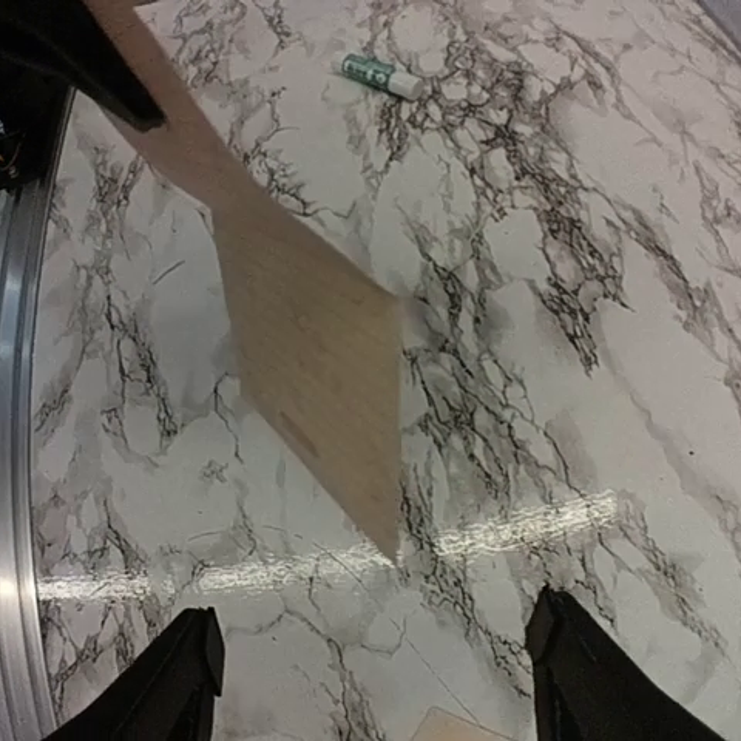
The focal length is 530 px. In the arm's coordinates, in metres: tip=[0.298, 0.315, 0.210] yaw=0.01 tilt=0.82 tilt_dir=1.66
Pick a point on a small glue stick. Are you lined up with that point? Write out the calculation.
Small glue stick: at (365, 70)
Spot straight below the gripper: (391, 585)
Gap right in the picture ≈ -0.007 m
Gap up in the picture ≈ 0.382 m
Picture right, in the arm's axes = (cos(yaw), sin(yaw)) = (cos(0.01), sin(0.01)) = (1.000, 0.010)
Picture up, in the arm's axes = (-sin(yaw), cos(yaw)) = (-0.010, 1.000)
Move = gap right × picture right + gap up × picture up = -0.007 × (1.000, 0.010) + 0.382 × (-0.010, 1.000) = (-0.011, 0.382) m
New position = tip + move = (0.298, 0.315) + (-0.011, 0.382) = (0.287, 0.697) m
Distance to move = √((-0.011)² + 0.382²) = 0.382 m
Lined up (within 0.02 m)? 0.382 ≥ 0.02, so no
